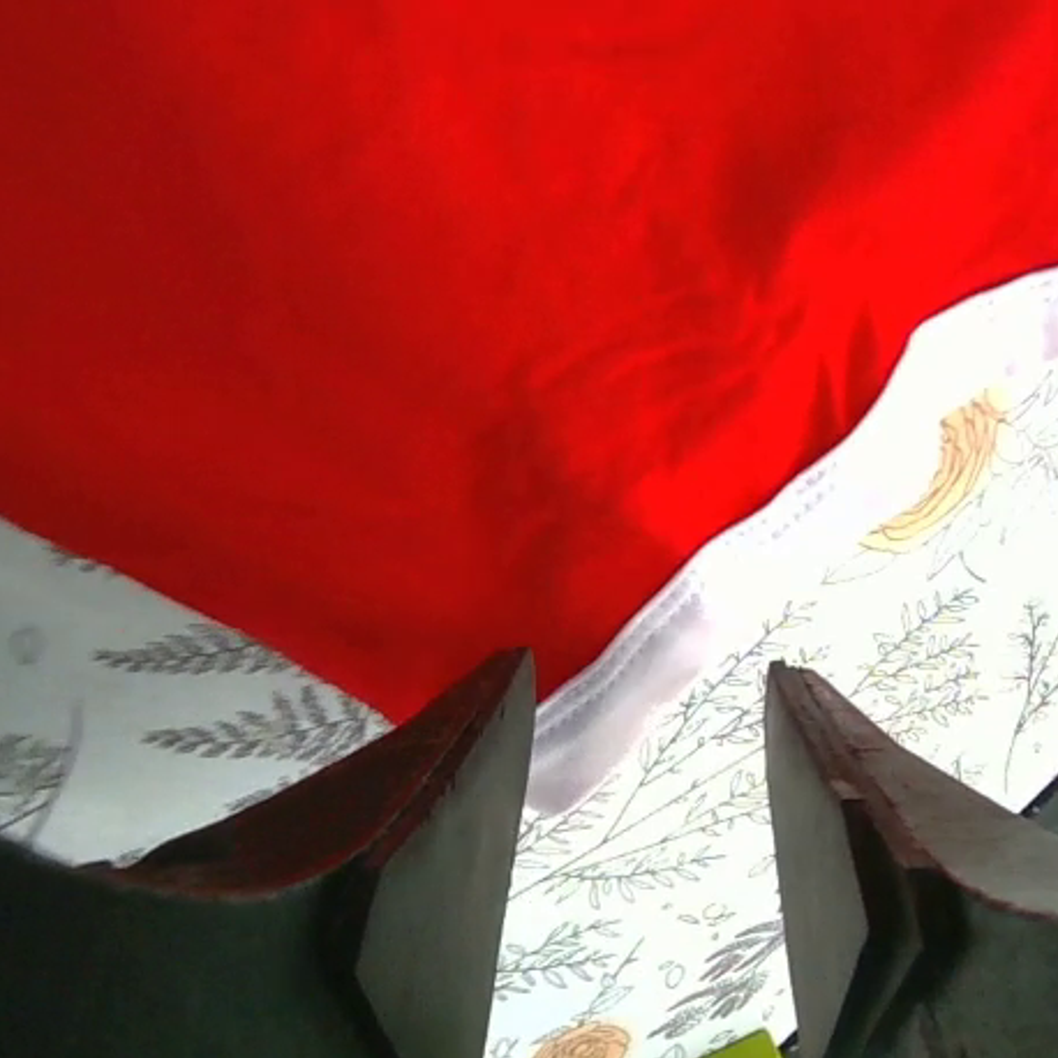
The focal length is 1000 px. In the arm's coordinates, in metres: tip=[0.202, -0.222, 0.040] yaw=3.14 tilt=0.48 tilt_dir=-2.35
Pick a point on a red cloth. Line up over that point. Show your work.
Red cloth: at (363, 301)
Where the gripper would land: (605, 607)
Offset right in the image ≈ -0.031 m
Offset up in the image ≈ 0.054 m
Image right, in the arm's axes = (cos(yaw), sin(yaw)) = (cos(3.14), sin(3.14)) = (-1.000, 0.002)
Image up, in the arm's axes = (-sin(yaw), cos(yaw)) = (-0.002, -1.000)
Move = offset right × image right + offset up × image up = -0.031 × (-1.000, 0.002) + 0.054 × (-0.002, -1.000) = (0.031, -0.054) m
New position = tip + move = (0.202, -0.222) + (0.031, -0.054) = (0.233, -0.276) m
Length of the move = √(0.031² + (-0.054)²) = 0.062 m
Lined up to begin with (within 0.02 m)? 0.062 ≥ 0.02, so no
